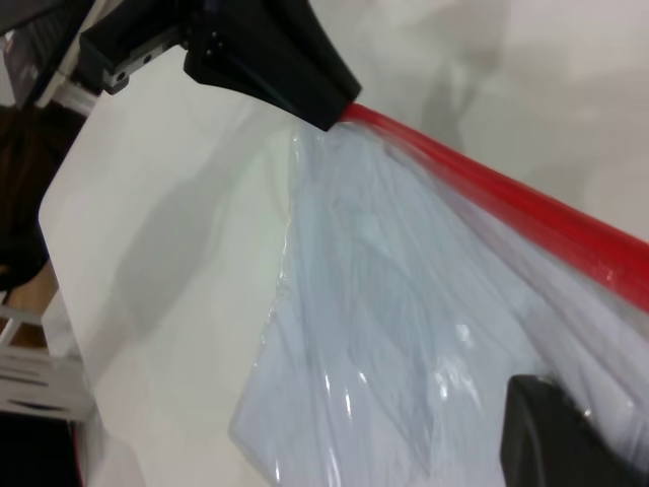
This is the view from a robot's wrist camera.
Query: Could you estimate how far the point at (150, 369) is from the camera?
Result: 494 mm
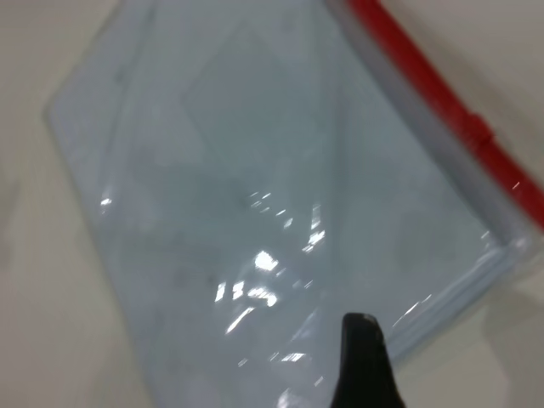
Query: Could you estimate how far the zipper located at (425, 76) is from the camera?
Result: 226 mm
